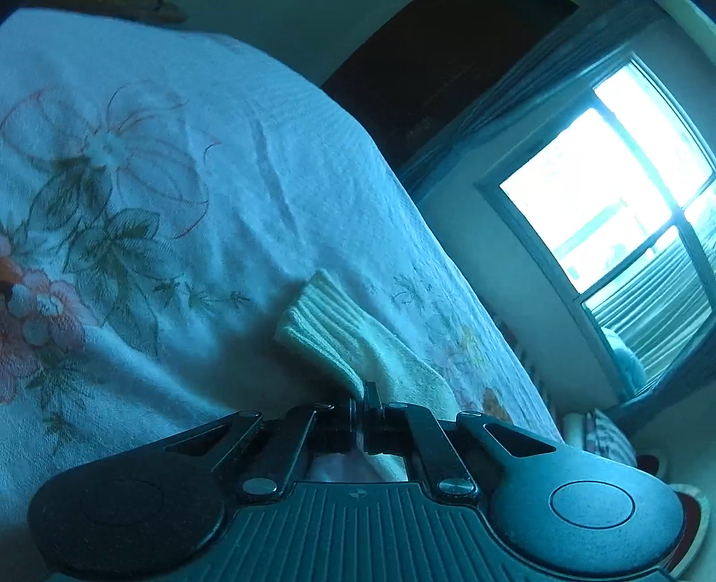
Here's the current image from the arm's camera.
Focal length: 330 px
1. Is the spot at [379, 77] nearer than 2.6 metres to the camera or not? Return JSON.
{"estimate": true}
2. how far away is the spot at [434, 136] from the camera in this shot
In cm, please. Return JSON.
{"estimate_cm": 163.7}
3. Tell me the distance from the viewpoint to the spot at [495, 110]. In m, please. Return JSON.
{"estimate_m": 1.361}
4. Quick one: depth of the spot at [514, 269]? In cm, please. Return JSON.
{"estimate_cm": 168.0}
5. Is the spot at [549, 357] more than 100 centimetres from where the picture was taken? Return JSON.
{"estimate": true}
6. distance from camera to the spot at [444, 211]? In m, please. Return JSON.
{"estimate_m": 1.755}
